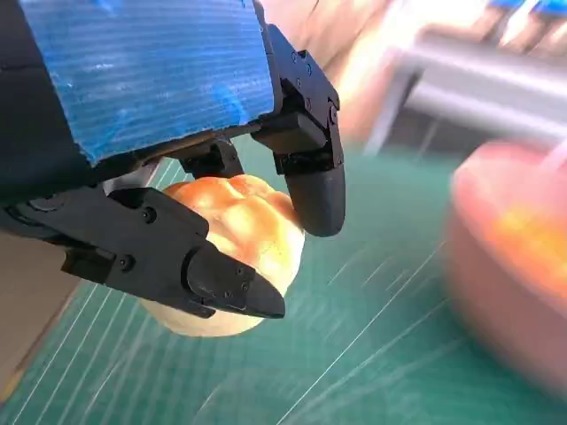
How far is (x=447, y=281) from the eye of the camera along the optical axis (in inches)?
11.35

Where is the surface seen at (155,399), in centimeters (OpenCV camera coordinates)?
(-6.5, 9.5, 17.7)

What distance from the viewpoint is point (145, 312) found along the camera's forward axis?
0.213m

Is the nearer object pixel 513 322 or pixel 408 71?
pixel 513 322

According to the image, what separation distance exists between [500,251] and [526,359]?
0.067 m

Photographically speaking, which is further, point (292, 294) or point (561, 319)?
point (292, 294)

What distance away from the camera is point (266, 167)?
37.0 centimetres

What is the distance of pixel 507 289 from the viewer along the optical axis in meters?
0.174

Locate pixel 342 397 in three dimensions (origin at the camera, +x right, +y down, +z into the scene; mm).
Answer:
(34, 104, 197)

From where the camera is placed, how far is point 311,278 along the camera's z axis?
0.859ft

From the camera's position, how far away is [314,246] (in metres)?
0.290

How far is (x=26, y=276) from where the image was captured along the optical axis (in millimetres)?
217

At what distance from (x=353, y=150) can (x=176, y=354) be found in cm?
33.0

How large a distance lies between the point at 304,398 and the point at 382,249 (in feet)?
0.502

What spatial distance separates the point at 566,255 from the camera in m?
0.263

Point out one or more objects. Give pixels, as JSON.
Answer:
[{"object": "roll", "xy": [234, 238]}]

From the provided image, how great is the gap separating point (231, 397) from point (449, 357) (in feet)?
0.482

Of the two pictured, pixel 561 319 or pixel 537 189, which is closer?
pixel 561 319
